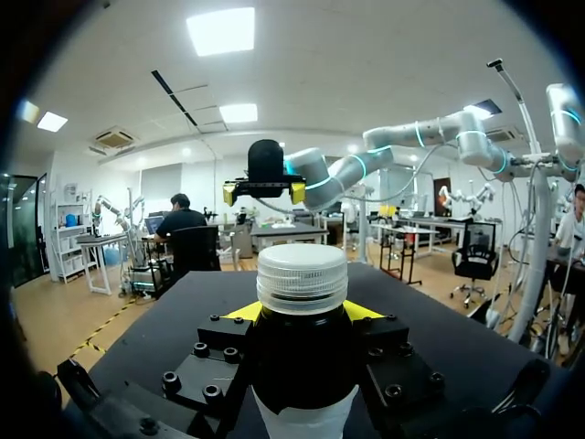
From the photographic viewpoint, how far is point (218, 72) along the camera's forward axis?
132.4 cm

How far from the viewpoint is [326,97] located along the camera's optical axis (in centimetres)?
195.2

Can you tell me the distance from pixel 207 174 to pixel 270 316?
13.910 feet

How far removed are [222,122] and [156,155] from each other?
175.2cm

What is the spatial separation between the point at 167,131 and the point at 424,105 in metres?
3.735

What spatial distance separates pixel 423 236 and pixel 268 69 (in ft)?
15.898

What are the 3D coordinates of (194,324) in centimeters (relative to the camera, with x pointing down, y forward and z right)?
(19.6, 31.1, -21.0)

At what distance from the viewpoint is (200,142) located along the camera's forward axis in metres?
2.720

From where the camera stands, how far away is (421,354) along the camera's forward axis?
0.708 ft

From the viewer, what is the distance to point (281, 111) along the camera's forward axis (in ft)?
7.400

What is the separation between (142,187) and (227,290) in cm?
473.8

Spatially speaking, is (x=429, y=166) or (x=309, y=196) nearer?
(x=309, y=196)

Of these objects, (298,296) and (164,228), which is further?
(164,228)

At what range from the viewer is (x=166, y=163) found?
3376 millimetres

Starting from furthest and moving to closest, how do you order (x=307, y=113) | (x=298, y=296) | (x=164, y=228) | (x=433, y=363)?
(x=307, y=113), (x=164, y=228), (x=433, y=363), (x=298, y=296)

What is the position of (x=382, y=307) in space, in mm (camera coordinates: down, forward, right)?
(188, 391, 192)

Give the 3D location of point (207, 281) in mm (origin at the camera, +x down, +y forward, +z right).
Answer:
(171, 543, -285)

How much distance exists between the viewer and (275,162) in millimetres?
361

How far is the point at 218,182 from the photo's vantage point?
3.722m

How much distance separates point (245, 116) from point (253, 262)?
2158 mm

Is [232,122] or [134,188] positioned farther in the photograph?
[134,188]

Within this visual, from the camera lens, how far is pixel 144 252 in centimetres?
189.3

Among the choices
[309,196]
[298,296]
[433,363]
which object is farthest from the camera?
[309,196]
